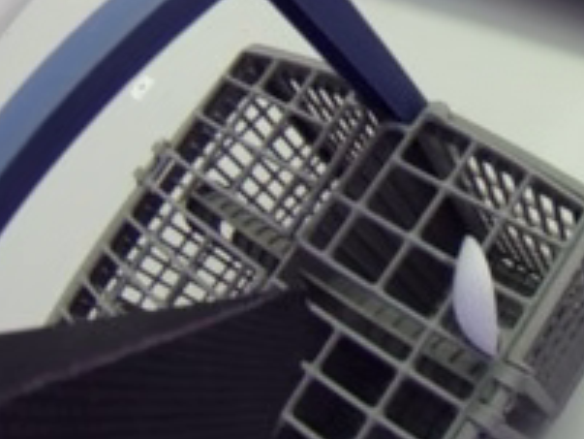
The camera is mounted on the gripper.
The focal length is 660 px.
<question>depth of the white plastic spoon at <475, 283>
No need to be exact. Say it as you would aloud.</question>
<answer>fourteen centimetres</answer>
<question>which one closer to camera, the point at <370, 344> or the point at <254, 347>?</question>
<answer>the point at <254, 347></answer>
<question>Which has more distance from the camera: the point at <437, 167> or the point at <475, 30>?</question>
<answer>the point at <475, 30></answer>
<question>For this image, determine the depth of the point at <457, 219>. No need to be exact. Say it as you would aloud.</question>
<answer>eighteen centimetres</answer>
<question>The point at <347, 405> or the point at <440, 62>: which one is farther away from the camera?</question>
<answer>the point at <440, 62></answer>
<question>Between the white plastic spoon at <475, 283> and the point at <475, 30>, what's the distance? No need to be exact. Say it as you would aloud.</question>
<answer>twenty-five centimetres</answer>
